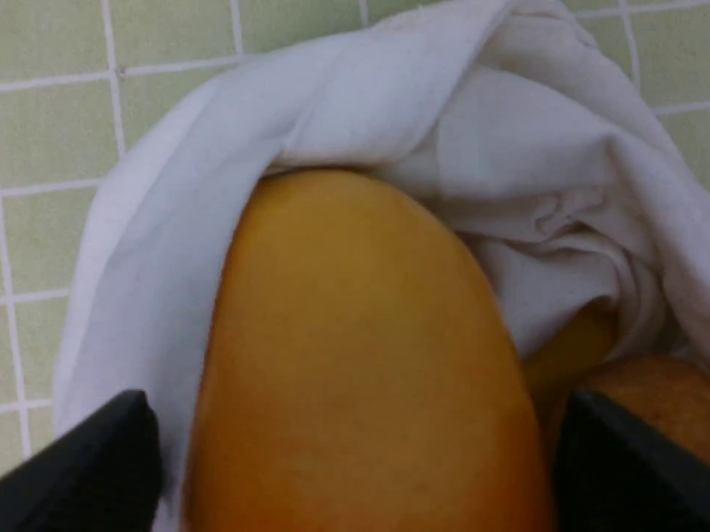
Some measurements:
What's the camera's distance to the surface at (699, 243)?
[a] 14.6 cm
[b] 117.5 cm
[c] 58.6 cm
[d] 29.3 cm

[a] 14.6 cm

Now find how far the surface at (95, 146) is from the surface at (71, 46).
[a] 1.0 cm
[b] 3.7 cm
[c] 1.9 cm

[b] 3.7 cm

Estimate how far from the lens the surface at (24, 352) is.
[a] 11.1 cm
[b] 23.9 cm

[b] 23.9 cm

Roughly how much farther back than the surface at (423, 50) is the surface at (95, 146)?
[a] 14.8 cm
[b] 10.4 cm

[b] 10.4 cm

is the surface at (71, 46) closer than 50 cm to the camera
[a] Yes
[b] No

[a] Yes

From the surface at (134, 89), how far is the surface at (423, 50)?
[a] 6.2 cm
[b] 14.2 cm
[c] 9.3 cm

[b] 14.2 cm

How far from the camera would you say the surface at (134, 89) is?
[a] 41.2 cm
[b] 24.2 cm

[b] 24.2 cm

